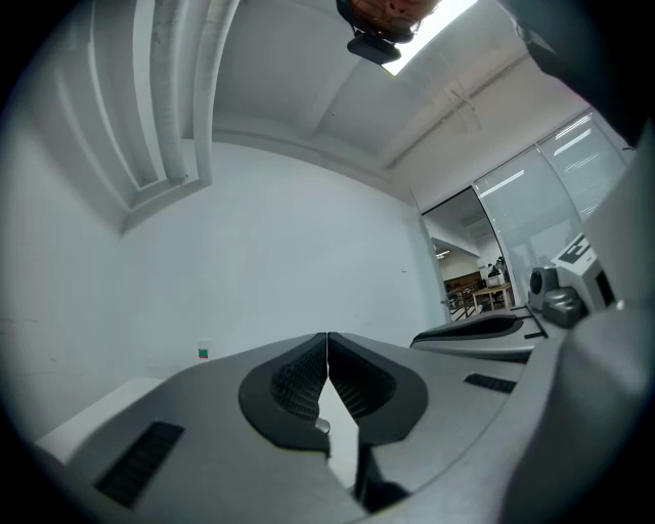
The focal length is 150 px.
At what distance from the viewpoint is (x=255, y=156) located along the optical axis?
111.1cm

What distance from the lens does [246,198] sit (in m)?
0.96

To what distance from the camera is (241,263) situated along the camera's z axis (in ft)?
2.73

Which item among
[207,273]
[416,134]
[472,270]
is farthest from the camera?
[472,270]

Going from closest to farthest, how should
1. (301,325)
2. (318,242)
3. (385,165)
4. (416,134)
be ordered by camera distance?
(301,325) → (318,242) → (416,134) → (385,165)

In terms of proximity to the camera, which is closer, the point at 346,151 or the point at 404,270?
the point at 404,270

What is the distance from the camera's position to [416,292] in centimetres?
158.9

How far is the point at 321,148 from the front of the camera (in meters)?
1.82

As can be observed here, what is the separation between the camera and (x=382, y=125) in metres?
1.94

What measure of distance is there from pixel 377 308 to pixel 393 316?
0.737 feet

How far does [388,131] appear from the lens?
80.81 inches

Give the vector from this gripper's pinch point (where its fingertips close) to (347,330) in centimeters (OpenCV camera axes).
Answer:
(12.9, 44.6, 92.4)

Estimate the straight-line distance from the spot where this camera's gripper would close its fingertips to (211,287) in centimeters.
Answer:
88.2

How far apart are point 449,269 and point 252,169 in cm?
563.3

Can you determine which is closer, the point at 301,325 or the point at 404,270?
the point at 301,325

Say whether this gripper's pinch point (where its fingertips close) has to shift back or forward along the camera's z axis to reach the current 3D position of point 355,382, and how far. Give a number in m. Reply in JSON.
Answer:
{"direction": "back", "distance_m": 0.033}

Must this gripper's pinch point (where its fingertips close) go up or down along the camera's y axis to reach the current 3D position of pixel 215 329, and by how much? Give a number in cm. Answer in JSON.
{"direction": "down", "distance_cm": 30.6}

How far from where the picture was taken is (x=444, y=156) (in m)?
1.80

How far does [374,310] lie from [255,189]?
1.32m

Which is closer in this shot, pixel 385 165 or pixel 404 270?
pixel 404 270

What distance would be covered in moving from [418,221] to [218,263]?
102.06 inches

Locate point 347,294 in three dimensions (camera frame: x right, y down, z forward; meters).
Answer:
(0.144, 0.257, 1.129)

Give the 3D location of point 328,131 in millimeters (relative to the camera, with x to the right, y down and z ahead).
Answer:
(-2, -1939, 1940)

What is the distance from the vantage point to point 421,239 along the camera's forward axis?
6.761 feet

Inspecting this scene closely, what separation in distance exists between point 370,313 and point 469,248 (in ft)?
15.04

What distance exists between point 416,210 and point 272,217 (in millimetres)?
2339

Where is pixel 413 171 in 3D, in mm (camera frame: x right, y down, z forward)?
(1514, -1563, 2308)
